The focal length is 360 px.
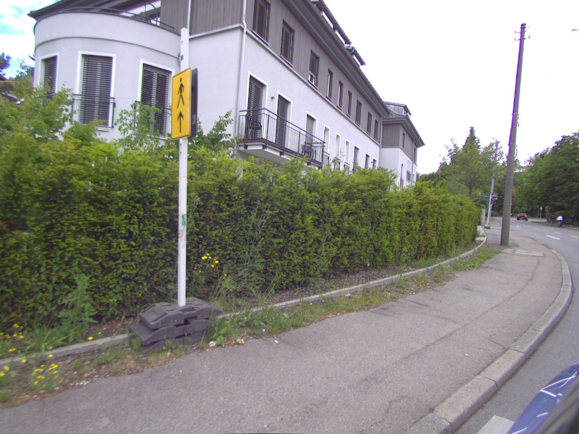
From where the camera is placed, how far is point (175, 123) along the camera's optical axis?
357 centimetres

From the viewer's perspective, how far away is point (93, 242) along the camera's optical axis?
364cm

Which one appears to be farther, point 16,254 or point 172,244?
point 172,244

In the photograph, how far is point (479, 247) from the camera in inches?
535

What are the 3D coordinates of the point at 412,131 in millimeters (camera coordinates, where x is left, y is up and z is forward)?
(-12979, 8689, 39009)

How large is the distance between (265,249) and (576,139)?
72.1 metres

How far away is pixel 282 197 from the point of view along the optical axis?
545 cm

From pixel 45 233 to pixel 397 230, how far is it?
22.0 feet

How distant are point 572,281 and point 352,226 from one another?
5103mm

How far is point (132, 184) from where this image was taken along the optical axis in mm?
3983

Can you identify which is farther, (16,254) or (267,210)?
(267,210)

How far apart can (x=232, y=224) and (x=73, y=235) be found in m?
1.99

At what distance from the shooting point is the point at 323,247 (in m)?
5.98

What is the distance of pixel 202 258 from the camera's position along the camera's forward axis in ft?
14.4

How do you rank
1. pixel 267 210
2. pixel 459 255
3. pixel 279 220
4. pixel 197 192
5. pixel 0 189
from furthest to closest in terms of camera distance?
pixel 459 255 → pixel 279 220 → pixel 267 210 → pixel 197 192 → pixel 0 189

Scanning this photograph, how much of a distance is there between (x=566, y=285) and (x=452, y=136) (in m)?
11.1

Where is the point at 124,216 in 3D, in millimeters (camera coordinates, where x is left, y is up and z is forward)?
(1837, 2, 3882)

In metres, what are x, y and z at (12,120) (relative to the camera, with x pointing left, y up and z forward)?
(5.89, 1.98, 7.22)

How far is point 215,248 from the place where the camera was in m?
4.71

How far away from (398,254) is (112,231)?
621 cm

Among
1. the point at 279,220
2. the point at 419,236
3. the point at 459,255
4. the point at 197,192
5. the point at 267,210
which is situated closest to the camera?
the point at 197,192

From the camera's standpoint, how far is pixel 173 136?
9439 mm

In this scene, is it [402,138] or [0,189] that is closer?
[0,189]
